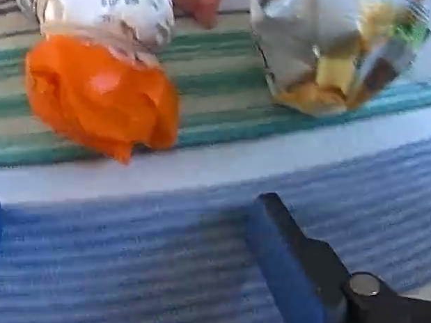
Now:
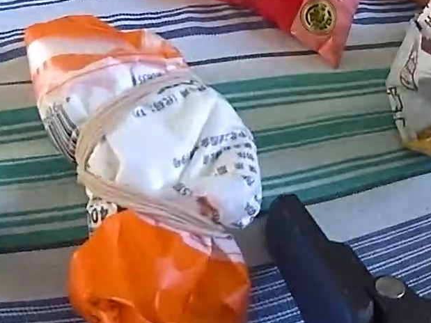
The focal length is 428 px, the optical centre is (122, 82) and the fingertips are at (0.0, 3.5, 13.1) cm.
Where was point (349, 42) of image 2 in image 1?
[227, 6]
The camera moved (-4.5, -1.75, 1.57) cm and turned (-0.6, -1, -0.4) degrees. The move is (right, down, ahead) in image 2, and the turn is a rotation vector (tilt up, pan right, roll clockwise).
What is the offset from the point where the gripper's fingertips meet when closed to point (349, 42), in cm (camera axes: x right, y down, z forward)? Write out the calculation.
In image 1: (227, 6)
Lens distortion: too large to triangulate
Estimated depth ~ 16.3 cm
Right of the camera ~ 9.7 cm
Down from the camera ~ -1.7 cm
Offset = (right, down, depth) - fingertips = (9.7, -1.7, 16.3) - (0.0, 3.5, 13.1) = (9.7, -5.2, 3.2) cm
Would the fingertips close on that exact spot? no
